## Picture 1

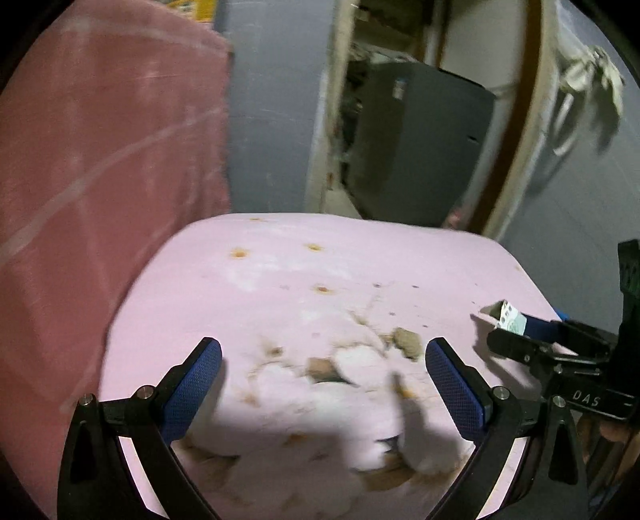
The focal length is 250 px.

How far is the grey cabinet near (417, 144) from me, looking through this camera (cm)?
88.5 centimetres
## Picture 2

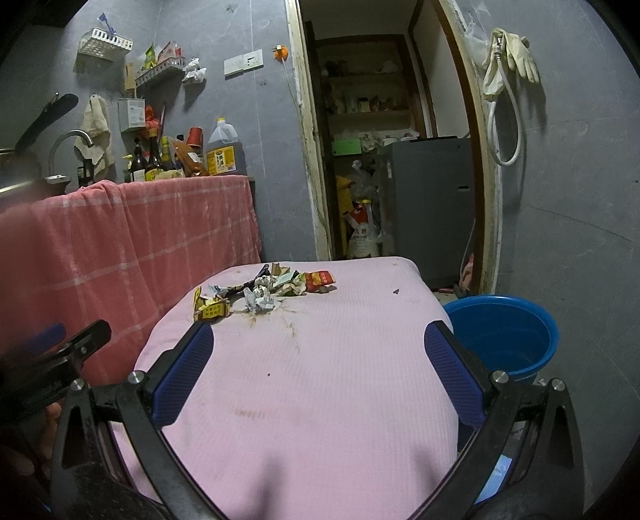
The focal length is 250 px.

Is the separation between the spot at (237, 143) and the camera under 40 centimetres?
No
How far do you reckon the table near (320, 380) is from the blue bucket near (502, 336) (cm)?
47.2 centimetres
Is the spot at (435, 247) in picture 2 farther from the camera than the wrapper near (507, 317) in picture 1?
Yes
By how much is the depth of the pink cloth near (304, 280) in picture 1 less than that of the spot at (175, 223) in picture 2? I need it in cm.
26.2 centimetres
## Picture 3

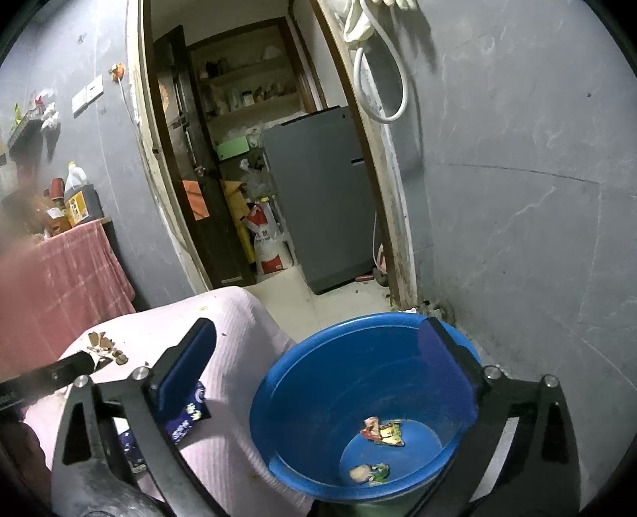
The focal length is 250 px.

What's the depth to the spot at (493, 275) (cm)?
52.7 centimetres
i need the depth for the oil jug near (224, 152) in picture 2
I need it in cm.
79.1 centimetres
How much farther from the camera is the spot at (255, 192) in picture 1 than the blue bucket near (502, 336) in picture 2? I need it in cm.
17.5 centimetres
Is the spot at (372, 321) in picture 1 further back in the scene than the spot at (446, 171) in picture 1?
No
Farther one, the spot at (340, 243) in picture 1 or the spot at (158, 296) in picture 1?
The spot at (340, 243) in picture 1
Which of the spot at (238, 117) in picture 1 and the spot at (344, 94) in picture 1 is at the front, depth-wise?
The spot at (238, 117) in picture 1
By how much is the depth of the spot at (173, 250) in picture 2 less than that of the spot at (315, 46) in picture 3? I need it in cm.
78.1 centimetres
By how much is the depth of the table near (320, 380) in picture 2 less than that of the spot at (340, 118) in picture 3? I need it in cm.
79.6 centimetres
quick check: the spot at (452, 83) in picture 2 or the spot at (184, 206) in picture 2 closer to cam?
The spot at (184, 206) in picture 2
